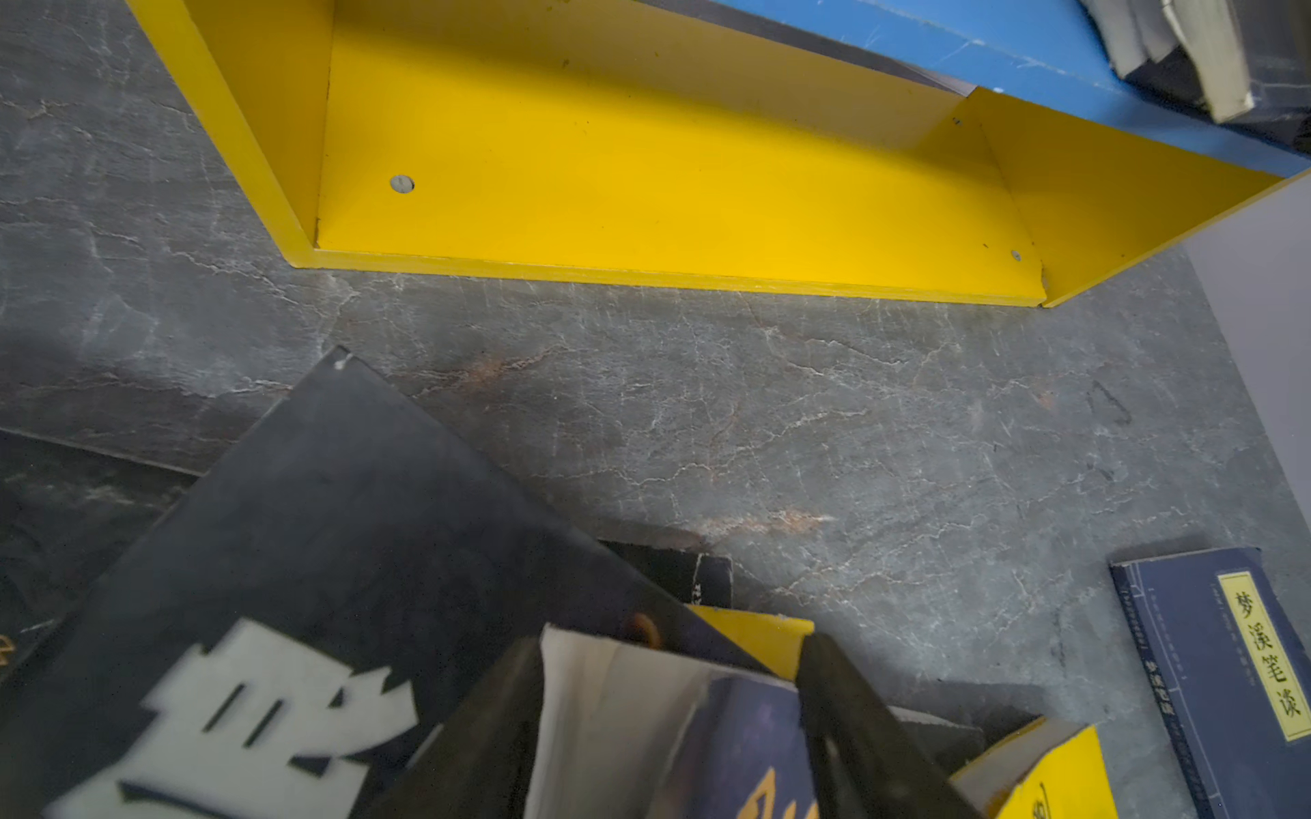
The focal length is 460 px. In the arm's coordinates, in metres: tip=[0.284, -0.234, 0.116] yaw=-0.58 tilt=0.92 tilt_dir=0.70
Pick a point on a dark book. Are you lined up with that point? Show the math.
Dark book: pixel (1199, 590)
Spot straight below the gripper: (628, 658)
Error right in the image ≈ 0.412 m
Error up in the image ≈ 0.019 m
Image right, in the arm's axes = (cos(yaw), sin(yaw)) = (cos(-0.58), sin(-0.58)) = (0.836, -0.548)
Image up, in the arm's axes = (-sin(yaw), cos(yaw)) = (0.548, 0.836)
Move = error right × image right + error up × image up = 0.412 × (0.836, -0.548) + 0.019 × (0.548, 0.836) = (0.355, -0.210) m
Target = tip + move = (0.284, -0.234) + (0.355, -0.210) = (0.639, -0.444) m
Length of the move = √(0.355² + (-0.210)²) = 0.412 m
Lined up (within 0.02 m)? 0.412 ≥ 0.02, so no
